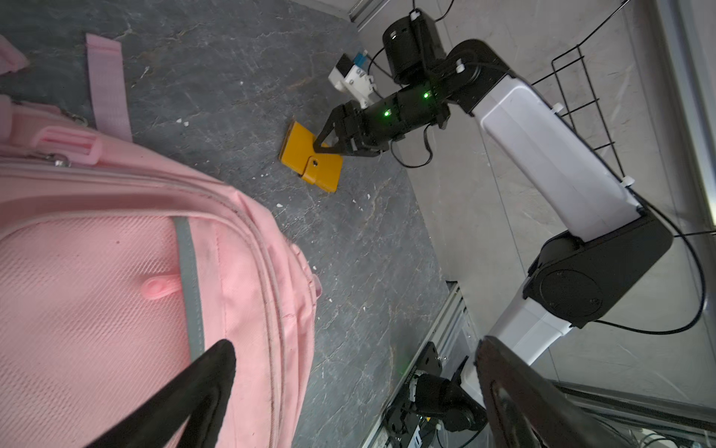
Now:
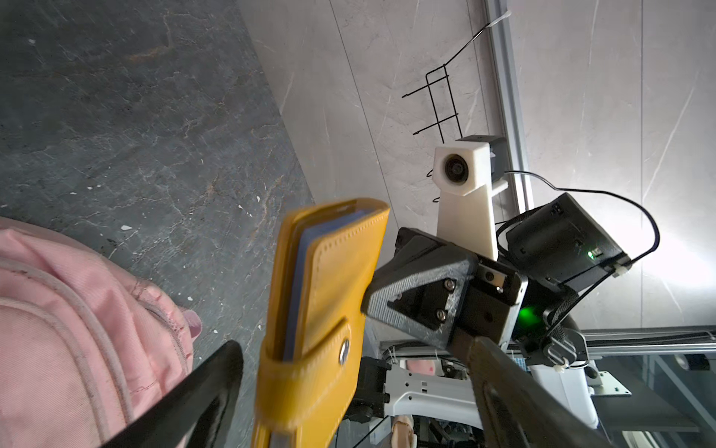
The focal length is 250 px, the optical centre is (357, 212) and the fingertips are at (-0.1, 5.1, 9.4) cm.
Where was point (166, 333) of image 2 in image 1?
[304, 278]
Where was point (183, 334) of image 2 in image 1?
[312, 287]
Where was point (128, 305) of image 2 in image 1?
[285, 250]
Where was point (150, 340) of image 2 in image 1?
[295, 280]
